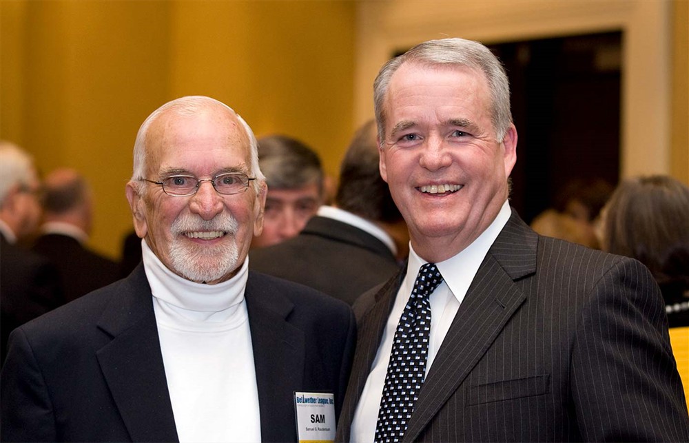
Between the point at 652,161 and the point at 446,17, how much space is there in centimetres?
264

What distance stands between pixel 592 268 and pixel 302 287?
1011 mm

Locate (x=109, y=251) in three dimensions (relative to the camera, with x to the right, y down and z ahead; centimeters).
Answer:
(-237, 30, 834)

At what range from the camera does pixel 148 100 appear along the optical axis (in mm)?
8484

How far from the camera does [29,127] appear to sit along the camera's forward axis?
813 cm

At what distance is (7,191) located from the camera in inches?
199

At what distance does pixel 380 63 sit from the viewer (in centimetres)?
898

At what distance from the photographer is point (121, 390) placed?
7.22 ft

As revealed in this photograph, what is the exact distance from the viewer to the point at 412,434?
198 centimetres

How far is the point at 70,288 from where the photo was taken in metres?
5.03

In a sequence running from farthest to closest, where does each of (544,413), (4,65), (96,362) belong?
1. (4,65)
2. (96,362)
3. (544,413)

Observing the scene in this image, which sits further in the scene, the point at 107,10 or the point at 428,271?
the point at 107,10

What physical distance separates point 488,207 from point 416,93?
1.19ft

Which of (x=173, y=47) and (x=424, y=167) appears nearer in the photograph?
(x=424, y=167)

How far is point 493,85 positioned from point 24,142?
689 centimetres

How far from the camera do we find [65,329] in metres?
2.23

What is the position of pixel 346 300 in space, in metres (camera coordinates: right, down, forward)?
(0.01, 0.29, 3.09)

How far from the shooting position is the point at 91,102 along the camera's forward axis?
804cm

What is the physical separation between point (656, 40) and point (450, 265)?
5804mm

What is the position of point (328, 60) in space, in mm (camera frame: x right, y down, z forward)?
(-168, -1742, 8938)

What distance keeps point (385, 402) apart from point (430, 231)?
0.46 m

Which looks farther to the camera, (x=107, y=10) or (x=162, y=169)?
(x=107, y=10)

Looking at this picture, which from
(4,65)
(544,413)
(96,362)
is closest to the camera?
(544,413)
